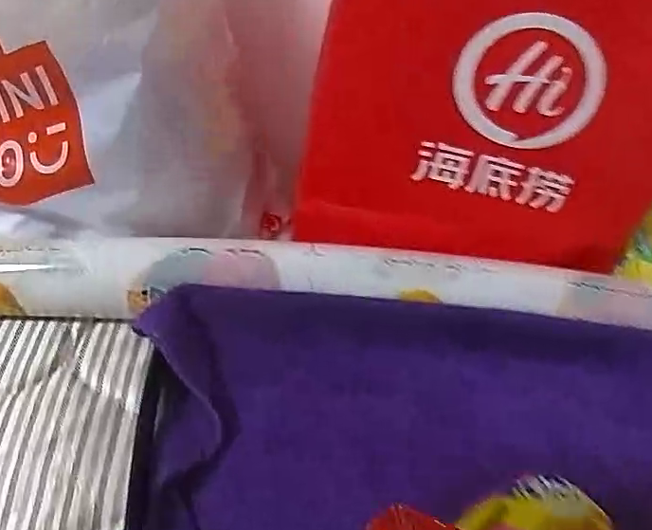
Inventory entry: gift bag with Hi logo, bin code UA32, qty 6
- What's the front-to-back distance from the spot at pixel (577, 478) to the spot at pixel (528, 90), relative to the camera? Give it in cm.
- Estimated 4.1 centimetres.
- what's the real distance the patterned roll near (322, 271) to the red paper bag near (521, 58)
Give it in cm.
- It comes to 15.8 centimetres.
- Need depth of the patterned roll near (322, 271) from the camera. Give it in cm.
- Its depth is about 31.3 centimetres.
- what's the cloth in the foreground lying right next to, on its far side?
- It's right next to the long patterned roll, overlapping its near edge.
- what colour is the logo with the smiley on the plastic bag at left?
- The logo is red-orange with white lettering.
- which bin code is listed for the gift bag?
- UA32
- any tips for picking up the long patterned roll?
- Grip it gently around the middle so it doesn't get crushed or tip to one side.
